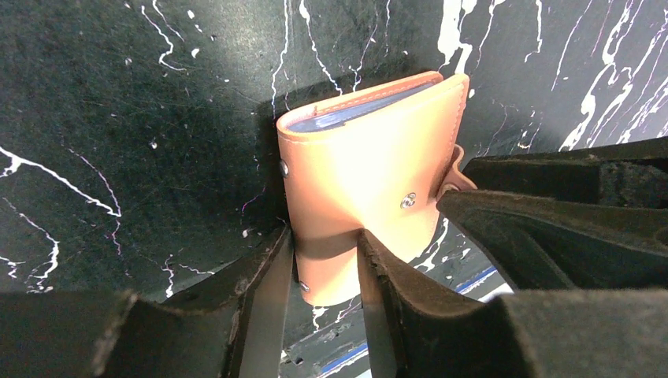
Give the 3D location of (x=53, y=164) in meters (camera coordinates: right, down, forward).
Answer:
(-0.072, -0.007, 0.088)

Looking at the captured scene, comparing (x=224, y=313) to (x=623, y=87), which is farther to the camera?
(x=623, y=87)

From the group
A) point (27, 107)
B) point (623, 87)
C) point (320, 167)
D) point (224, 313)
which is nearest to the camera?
point (224, 313)

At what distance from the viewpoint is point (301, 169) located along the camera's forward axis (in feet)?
0.374

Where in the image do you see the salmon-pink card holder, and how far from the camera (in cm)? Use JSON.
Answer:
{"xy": [365, 169], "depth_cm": 12.3}

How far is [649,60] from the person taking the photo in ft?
0.773

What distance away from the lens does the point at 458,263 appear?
0.283 m

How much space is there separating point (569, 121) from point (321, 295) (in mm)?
203

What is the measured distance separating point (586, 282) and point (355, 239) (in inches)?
3.31

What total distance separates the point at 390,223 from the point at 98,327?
131 millimetres

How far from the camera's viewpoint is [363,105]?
0.118 m

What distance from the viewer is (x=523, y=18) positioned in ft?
0.478

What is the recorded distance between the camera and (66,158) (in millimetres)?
89

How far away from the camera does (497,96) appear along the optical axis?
0.557 feet

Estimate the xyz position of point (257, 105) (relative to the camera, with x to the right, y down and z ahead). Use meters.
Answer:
(-0.022, -0.027, 0.108)

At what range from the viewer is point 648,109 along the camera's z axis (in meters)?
0.296

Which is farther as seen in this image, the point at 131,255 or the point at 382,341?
the point at 131,255

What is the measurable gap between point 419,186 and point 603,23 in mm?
140
